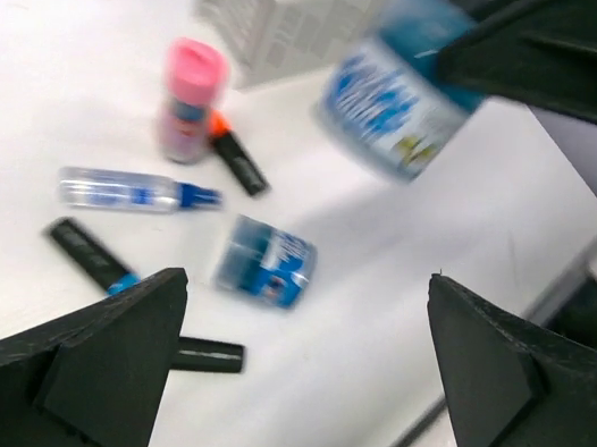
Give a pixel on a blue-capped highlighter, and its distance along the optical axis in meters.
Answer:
[90,253], 0.366 meters

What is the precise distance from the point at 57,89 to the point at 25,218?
0.442 ft

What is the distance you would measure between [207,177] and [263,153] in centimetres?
7.0

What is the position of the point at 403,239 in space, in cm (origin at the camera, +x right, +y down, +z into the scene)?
(11.9, 1.9, 49.9)

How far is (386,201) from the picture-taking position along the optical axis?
0.51 m

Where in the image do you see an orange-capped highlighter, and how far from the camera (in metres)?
(235,154), 0.450 metres

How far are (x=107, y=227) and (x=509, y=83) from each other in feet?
1.11

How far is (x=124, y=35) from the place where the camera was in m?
0.48

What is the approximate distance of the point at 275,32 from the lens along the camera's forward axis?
17.35 inches

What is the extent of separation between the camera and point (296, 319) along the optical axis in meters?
0.42

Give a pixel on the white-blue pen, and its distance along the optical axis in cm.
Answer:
[129, 191], 38.5 cm

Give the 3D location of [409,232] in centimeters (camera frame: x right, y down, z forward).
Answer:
(12.7, 1.0, 50.7)

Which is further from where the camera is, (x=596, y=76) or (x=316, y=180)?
(x=316, y=180)

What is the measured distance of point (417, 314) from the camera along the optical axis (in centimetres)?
46.5

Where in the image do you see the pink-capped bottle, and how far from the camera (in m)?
[192,98], 0.356 m

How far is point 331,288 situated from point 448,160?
10.21 inches

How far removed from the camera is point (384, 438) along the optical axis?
0.40 m

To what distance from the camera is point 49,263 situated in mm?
365

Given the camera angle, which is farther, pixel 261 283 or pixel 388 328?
pixel 388 328

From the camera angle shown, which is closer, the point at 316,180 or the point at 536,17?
the point at 536,17

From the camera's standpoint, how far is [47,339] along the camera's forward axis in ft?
0.29
